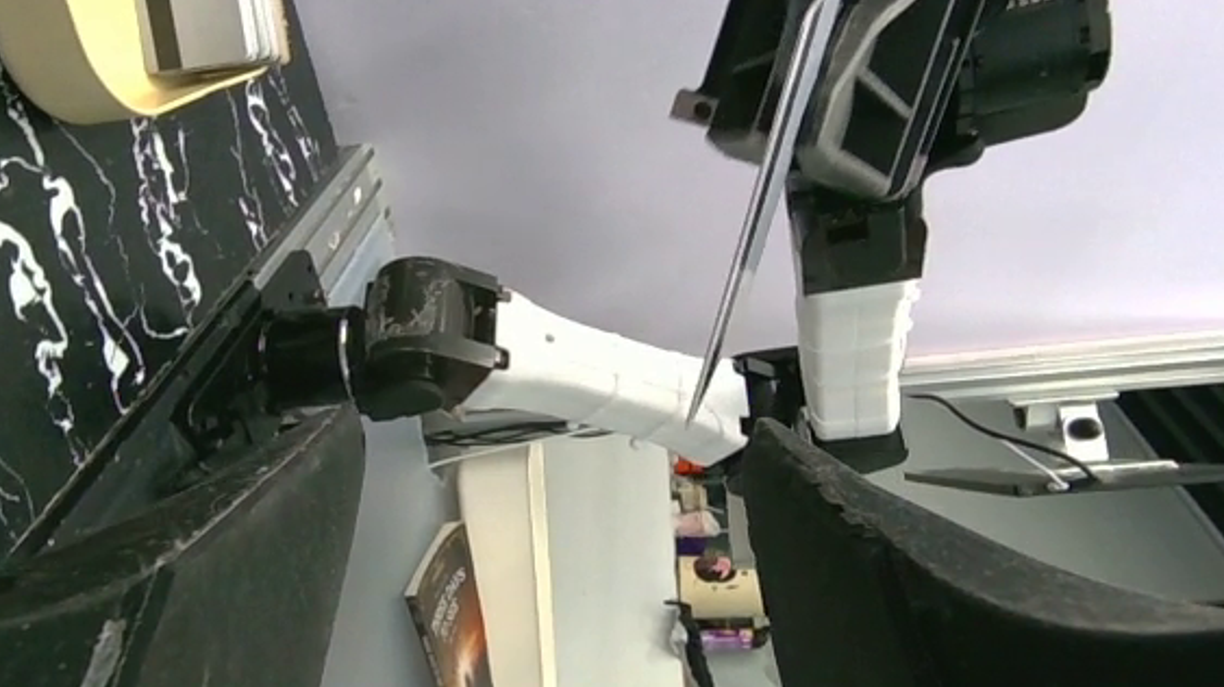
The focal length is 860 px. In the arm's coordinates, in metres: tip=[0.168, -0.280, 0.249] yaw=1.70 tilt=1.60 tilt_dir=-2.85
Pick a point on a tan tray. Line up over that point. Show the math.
Tan tray: pixel (42, 3)
Going straight down, the gripper lands: left of the image
Offset right in the image ≈ -0.025 m (measured in the arm's xy plane; from this camera angle, the point appears right of the landing spot)
Offset up in the image ≈ 0.224 m
Image right, in the arm's axes = (cos(yaw), sin(yaw)) = (cos(1.70), sin(1.70)) = (-0.129, 0.992)
Image up, in the arm's axes = (-sin(yaw), cos(yaw)) = (-0.992, -0.129)
Move = offset right * image right + offset up * image up = -0.025 * (-0.129, 0.992) + 0.224 * (-0.992, -0.129) = (-0.219, -0.054) m
Target = tip + move = (0.168, -0.280) + (-0.219, -0.054) = (-0.051, -0.334) m
Length of the move = sqrt((-0.219)^2 + (-0.054)^2) = 0.226 m
Lined up before the move (within 0.02 m)? 0.226 >= 0.02, so no
